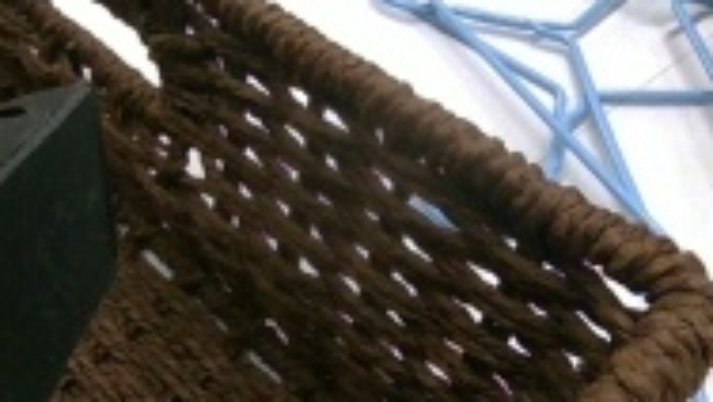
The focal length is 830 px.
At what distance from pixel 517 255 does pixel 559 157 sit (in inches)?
7.02

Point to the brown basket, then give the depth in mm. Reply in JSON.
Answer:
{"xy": [494, 191], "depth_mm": 136}

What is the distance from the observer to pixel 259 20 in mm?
171

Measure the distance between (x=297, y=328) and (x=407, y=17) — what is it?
0.668 ft

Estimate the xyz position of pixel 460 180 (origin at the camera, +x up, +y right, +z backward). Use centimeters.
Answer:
(0.4, 1.8, -14.1)

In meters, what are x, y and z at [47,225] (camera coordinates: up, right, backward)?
(-0.003, -0.032, -0.086)

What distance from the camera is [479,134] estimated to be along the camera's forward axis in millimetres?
140

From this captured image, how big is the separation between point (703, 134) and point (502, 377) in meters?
0.209

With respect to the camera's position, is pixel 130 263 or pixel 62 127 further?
pixel 130 263

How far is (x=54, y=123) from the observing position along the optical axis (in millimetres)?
88

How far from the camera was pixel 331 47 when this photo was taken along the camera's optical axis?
161mm

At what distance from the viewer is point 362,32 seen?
368 millimetres

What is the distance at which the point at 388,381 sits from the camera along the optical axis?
19.1cm

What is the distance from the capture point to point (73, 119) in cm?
9.2

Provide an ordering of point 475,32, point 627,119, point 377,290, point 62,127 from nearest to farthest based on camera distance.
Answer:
point 62,127
point 377,290
point 627,119
point 475,32

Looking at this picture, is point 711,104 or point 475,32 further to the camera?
point 475,32

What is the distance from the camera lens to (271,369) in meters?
0.240

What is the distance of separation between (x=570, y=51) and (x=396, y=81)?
0.227 meters
